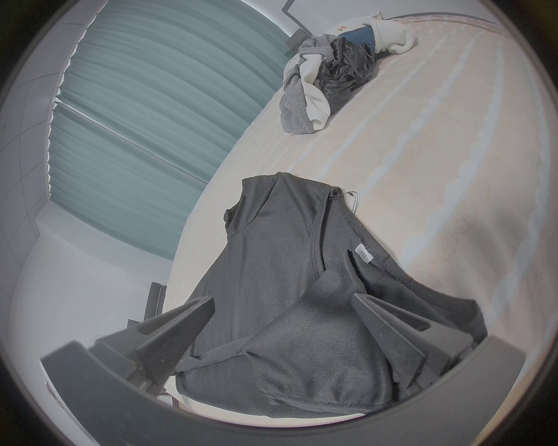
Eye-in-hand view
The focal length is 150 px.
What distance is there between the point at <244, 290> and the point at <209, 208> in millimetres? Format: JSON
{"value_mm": 600}
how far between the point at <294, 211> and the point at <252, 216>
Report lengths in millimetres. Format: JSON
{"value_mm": 111}
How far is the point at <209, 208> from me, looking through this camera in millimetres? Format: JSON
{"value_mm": 711}
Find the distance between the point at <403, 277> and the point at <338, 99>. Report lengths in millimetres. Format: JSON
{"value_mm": 302}
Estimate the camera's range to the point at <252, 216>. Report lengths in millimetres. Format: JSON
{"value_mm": 291}
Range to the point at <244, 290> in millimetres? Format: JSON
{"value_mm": 220}
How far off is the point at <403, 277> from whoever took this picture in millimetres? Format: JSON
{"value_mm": 89}
